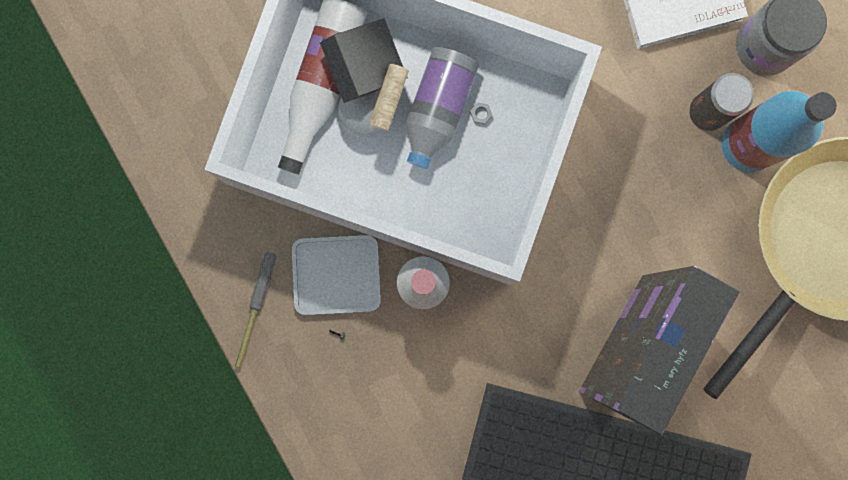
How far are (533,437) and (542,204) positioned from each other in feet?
1.080

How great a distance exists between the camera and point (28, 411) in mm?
2406

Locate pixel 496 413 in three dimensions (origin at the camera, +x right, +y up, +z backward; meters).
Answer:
(0.095, -0.227, -1.597)

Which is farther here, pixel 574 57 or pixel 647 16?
pixel 647 16

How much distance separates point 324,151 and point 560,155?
342 mm

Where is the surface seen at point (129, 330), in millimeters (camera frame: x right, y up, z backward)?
(-583, -179, -2416)

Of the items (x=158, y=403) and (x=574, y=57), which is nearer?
(x=574, y=57)

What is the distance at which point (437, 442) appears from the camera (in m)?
1.612

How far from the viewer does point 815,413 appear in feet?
5.296

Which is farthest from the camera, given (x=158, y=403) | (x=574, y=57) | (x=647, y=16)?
(x=158, y=403)

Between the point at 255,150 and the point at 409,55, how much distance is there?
243mm

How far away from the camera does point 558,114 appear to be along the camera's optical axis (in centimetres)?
163.6

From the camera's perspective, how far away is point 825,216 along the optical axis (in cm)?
162.6

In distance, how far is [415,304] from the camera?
1.508 metres

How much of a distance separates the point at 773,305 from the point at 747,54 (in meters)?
0.330

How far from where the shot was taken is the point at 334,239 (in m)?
1.615

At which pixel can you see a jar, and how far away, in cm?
(780, 35), 150.9 cm

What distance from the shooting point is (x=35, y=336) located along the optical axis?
241.5 cm
